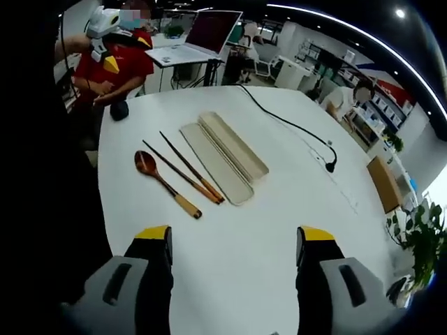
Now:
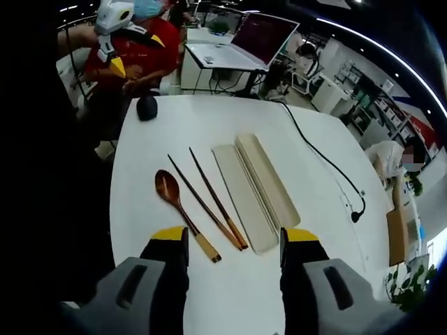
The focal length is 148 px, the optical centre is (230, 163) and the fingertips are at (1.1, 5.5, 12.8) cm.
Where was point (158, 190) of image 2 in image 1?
[138, 166]
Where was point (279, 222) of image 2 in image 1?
[250, 176]
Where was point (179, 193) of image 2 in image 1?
[155, 165]
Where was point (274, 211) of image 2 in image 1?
[244, 167]
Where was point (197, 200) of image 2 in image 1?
[171, 168]
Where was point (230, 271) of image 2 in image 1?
[212, 224]
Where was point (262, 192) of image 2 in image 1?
[229, 153]
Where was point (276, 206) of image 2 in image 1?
[245, 163]
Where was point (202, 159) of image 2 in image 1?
[171, 138]
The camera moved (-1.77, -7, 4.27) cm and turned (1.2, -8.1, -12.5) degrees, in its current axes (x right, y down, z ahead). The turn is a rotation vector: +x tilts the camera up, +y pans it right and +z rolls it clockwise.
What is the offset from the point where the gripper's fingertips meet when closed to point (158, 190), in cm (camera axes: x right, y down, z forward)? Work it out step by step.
Match in image 1: (138, 166)
Lens distortion: too large to triangulate
Depth by eye: about 23.3 cm
Right of the camera: about -12.4 cm
Down from the camera: about 4.6 cm
Offset = (right, down, depth) - fingertips = (-12.4, 4.6, 23.3) - (1.1, 5.5, 12.8) = (-13.5, -0.9, 10.5) cm
Between the fingers? no
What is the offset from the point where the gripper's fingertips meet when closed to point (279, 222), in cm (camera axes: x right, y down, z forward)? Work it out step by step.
Match in image 1: (250, 176)
Lens distortion: too large to triangulate
Depth by eye: about 25.2 cm
Right of the camera: about 9.1 cm
Down from the camera: about 11.1 cm
Offset = (right, down, depth) - fingertips = (9.1, 11.1, 25.2) - (1.1, 5.5, 12.8) = (8.0, 5.6, 12.4) cm
Between the fingers? no
